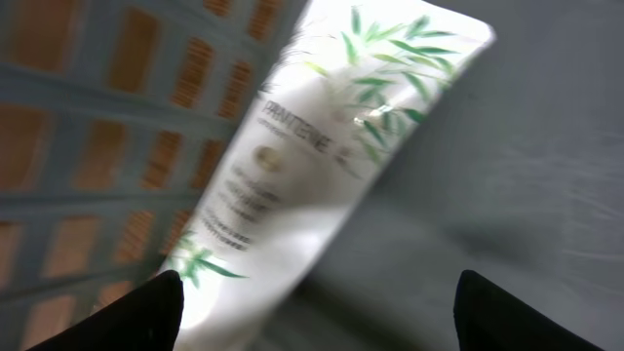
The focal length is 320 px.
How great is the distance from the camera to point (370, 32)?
0.121 meters

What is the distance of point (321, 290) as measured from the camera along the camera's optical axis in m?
0.151

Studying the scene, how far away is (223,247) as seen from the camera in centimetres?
12.3

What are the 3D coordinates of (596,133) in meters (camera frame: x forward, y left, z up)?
(0.108, -0.097, 0.015)

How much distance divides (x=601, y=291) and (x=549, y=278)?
0.048 ft

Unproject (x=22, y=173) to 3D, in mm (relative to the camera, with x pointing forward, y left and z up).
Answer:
(90, 84, 1)

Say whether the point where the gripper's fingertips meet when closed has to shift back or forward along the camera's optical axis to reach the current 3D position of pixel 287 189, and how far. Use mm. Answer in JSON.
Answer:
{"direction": "forward", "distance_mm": 25}

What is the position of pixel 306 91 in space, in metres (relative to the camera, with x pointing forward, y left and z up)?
(0.121, 0.003, 0.033)

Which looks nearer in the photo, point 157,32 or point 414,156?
point 157,32

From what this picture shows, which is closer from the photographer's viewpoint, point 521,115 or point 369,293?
point 521,115

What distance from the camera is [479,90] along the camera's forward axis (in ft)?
0.399

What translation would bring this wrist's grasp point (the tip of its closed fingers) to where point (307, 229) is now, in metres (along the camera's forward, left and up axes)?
(0.030, 0.001, 0.013)

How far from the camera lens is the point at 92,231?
0.116 m

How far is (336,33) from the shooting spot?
12.5 cm

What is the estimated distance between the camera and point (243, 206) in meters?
0.122

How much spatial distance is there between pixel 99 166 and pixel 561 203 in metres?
0.162

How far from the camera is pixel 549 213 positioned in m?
0.114

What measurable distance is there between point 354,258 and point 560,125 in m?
0.095

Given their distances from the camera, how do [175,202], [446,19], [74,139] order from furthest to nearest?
[175,202] → [446,19] → [74,139]

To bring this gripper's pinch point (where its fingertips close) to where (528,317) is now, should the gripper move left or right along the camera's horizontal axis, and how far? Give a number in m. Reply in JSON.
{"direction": "right", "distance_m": 0.046}

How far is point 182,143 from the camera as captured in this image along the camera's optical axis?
0.129 metres

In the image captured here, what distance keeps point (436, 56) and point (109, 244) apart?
14.4 cm

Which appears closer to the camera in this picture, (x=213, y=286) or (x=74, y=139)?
(x=74, y=139)

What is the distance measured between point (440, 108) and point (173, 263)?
0.127m

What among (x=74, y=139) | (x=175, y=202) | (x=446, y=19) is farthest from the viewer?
(x=175, y=202)

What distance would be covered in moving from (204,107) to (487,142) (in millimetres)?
113

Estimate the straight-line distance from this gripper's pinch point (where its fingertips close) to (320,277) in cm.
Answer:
5.8
